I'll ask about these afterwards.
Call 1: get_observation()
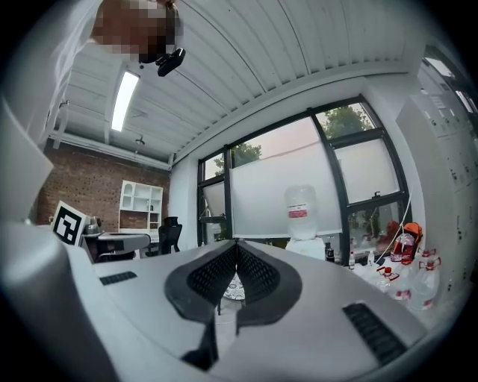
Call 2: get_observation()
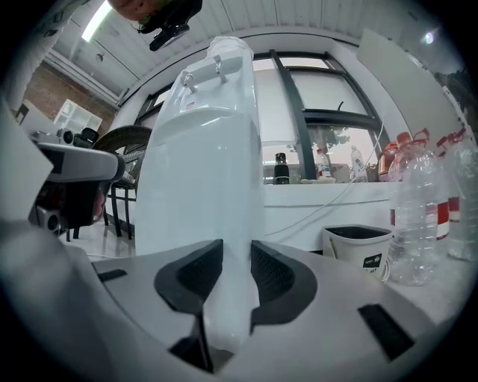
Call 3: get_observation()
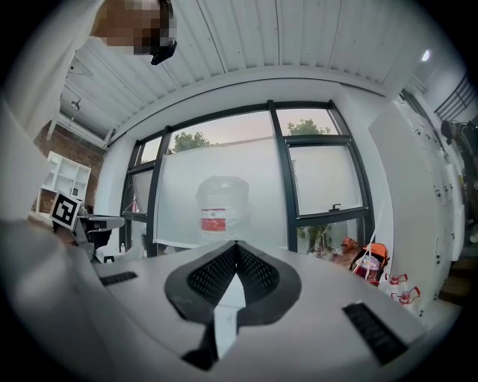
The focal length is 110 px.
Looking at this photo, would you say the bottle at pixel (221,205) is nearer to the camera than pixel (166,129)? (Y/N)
Y

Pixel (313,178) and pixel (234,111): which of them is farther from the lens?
pixel (234,111)

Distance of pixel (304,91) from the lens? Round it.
1.1 metres

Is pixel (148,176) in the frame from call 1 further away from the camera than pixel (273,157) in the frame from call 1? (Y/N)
Y

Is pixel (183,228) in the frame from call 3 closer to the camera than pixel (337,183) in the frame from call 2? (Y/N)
N

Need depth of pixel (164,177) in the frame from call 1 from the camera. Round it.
3.0 metres

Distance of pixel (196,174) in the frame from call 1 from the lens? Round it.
2.7 metres

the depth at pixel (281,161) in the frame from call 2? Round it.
0.7 metres

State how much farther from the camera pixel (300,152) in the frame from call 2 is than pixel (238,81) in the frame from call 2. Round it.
0.5 metres

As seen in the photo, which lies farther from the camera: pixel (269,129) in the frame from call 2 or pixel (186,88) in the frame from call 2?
pixel (269,129) in the frame from call 2

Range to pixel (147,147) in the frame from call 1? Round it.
2.4 metres

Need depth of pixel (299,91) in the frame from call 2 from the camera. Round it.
0.9 metres

